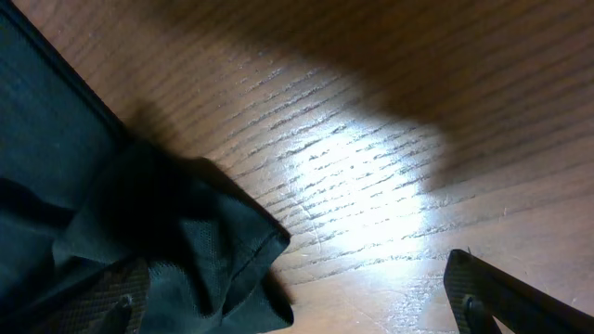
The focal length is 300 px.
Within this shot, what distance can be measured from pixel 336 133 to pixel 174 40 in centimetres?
6.3

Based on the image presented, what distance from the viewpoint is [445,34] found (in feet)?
0.285

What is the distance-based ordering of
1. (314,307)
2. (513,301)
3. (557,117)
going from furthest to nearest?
1. (314,307)
2. (557,117)
3. (513,301)

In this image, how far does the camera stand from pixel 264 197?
0.412ft

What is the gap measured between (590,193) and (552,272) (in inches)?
1.49

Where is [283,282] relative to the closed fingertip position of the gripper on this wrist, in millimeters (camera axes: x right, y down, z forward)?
(-5, 23, 54)

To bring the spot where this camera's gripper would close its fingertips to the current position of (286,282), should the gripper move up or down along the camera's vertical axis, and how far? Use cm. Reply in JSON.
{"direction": "down", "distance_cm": 2.3}

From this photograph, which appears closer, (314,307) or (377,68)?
(377,68)

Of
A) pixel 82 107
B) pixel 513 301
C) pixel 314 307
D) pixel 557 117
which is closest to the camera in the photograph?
pixel 513 301

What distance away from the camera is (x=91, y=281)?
0.241 feet

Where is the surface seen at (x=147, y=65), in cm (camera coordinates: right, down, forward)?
(-5.2, -3.6, 10.6)

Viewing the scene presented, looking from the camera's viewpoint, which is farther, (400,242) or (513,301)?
(400,242)

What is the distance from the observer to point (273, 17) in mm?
92

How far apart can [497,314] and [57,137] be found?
164 mm

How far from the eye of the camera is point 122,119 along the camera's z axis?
11.9cm

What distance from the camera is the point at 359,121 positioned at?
103 millimetres

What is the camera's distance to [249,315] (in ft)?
0.497

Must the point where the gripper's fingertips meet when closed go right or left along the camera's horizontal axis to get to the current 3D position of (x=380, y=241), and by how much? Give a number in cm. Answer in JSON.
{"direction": "right", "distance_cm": 3.7}

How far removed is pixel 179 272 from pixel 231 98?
2.83 inches

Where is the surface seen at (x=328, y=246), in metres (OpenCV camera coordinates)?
(0.015, 0.035, 0.132)

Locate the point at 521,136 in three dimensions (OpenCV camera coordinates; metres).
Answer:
(0.074, -0.009, 0.097)

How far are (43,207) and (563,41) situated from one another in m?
0.212

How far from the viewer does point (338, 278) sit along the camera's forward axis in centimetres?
14.1

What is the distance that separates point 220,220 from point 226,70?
0.196 ft

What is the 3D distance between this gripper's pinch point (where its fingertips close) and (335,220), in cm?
3.7

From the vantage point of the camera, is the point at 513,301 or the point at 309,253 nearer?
the point at 513,301

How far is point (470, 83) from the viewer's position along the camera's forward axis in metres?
0.092
